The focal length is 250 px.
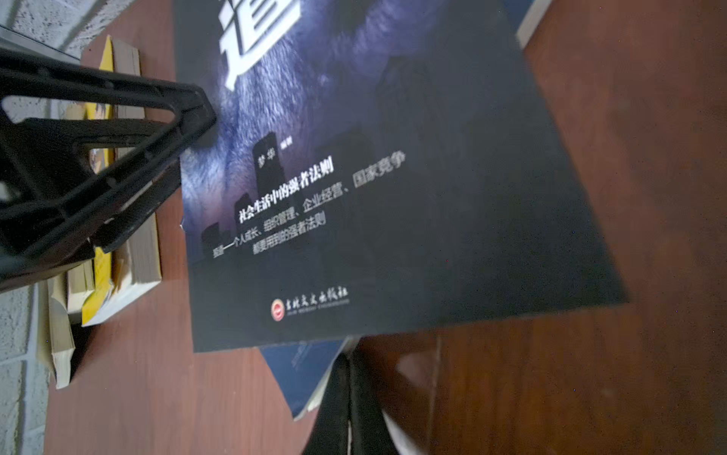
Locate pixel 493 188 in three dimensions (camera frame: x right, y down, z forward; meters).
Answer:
(0.035, -0.009, 0.065)

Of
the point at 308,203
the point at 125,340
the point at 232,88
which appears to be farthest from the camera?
the point at 125,340

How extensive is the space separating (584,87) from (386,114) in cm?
5.0

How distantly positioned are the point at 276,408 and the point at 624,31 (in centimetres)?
16.4

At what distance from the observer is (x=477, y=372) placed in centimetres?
7.3

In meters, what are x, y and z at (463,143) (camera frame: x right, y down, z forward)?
(0.029, -0.020, 0.068)

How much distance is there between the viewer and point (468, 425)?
0.241 feet

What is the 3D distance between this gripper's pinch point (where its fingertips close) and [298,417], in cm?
3.6

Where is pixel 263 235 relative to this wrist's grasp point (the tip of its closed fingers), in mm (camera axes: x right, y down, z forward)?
(-40, -47, 13)

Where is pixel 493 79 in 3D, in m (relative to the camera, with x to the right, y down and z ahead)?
(0.036, -0.035, 0.066)

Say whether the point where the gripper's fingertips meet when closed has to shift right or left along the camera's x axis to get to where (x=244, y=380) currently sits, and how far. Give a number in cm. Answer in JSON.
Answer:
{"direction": "left", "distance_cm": 5.5}

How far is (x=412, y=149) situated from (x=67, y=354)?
1.168 feet

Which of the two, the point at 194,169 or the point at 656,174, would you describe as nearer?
the point at 656,174

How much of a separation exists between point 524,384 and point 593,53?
0.261 ft

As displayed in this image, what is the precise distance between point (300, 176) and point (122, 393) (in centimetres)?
24.7

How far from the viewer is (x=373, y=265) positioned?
0.264ft

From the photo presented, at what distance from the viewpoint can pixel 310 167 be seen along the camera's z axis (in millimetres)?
96

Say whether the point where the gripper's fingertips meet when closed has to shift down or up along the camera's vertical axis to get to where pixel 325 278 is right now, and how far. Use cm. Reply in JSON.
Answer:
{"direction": "up", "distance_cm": 3.3}

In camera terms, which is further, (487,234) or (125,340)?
(125,340)

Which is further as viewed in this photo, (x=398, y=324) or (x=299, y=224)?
(x=299, y=224)

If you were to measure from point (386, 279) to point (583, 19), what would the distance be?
0.081 m

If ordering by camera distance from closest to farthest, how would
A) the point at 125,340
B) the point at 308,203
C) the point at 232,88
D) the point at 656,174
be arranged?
the point at 656,174, the point at 308,203, the point at 232,88, the point at 125,340

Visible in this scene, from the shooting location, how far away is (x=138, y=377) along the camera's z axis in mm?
192

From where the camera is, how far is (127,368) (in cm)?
20.4

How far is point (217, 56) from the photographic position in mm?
134

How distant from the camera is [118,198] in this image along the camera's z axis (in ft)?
0.342

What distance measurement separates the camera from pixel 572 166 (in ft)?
0.191
